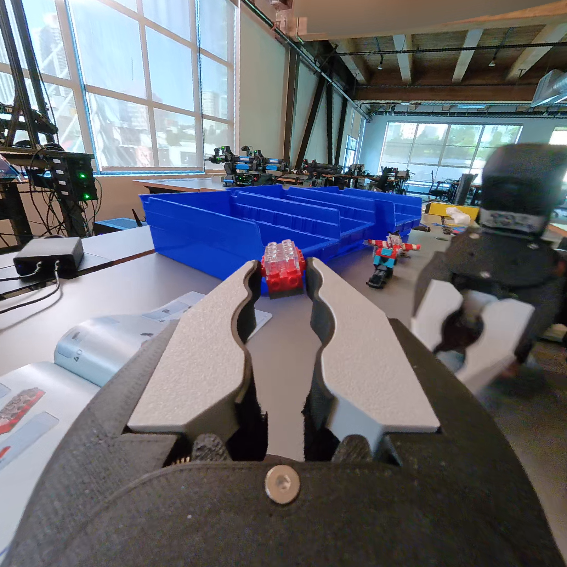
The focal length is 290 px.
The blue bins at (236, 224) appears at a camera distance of 14.6 inches.
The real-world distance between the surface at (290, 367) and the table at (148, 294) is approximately 9.2 inches.
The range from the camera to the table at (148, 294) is 15.2 inches.
